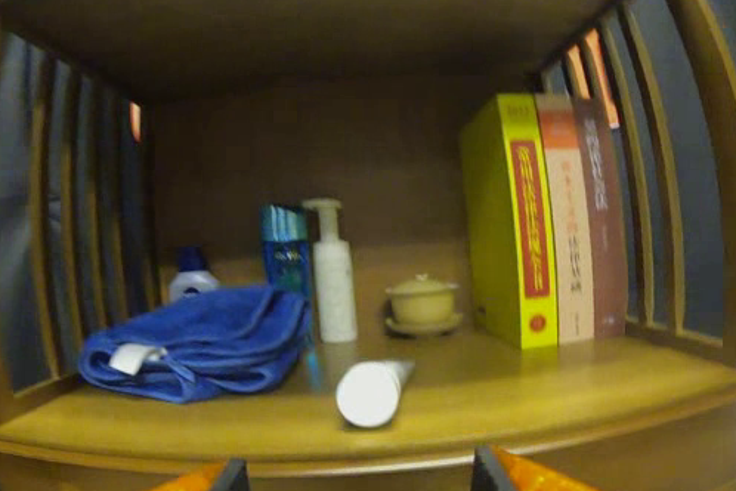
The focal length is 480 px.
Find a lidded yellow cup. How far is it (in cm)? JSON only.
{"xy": [421, 302], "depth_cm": 53.0}
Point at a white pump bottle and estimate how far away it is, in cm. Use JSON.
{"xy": [331, 271], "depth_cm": 55.8}
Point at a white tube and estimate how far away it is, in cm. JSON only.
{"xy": [373, 391], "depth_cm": 28.0}
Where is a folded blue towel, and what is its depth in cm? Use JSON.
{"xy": [197, 342], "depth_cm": 36.5}
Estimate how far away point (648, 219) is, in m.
0.39
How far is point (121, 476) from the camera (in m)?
0.24
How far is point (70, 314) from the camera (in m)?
0.39
